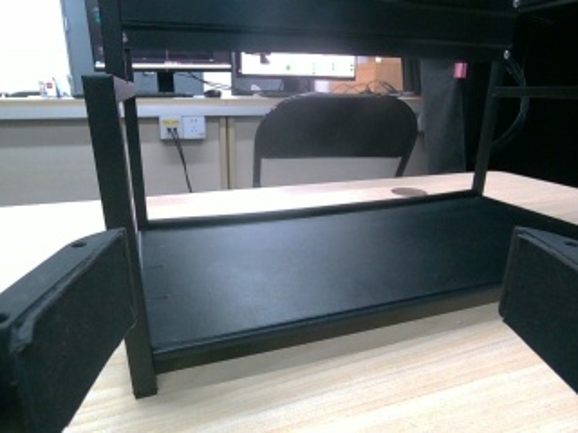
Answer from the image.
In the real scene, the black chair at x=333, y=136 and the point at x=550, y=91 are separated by 676 millimetres, point to point.
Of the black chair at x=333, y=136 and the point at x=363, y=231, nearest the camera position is the point at x=363, y=231.
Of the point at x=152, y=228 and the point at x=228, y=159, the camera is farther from the point at x=228, y=159.
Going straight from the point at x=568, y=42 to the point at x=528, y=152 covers 429 millimetres.
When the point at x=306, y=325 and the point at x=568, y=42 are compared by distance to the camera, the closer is the point at x=306, y=325.
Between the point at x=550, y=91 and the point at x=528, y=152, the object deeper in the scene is the point at x=528, y=152.
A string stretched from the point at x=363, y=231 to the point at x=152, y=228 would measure 204 millimetres.
